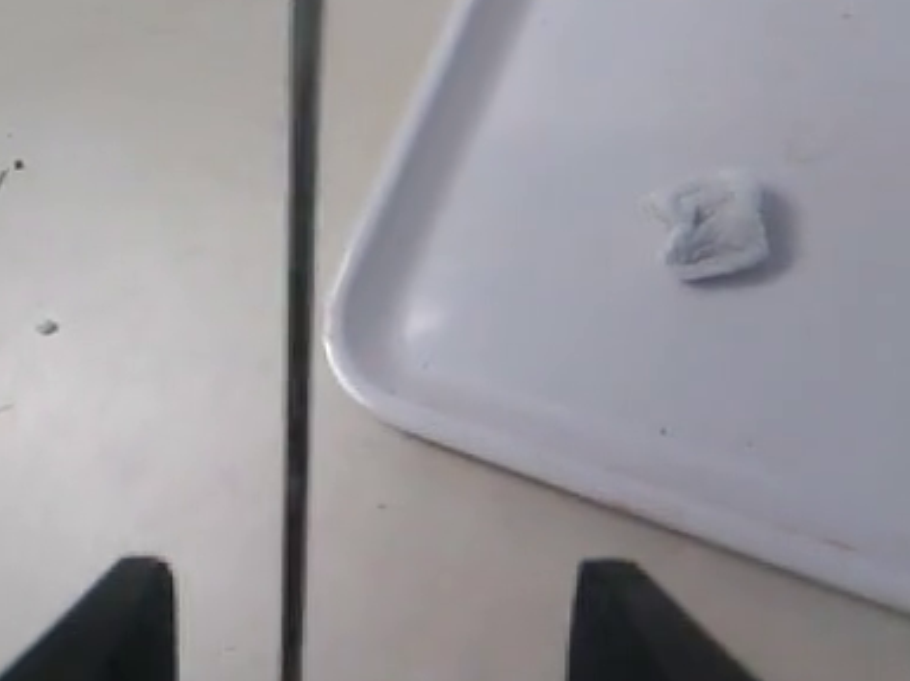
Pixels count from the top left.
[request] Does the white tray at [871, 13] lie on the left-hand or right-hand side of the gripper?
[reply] Right.
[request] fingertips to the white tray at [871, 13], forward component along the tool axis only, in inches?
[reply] About 7.6in.
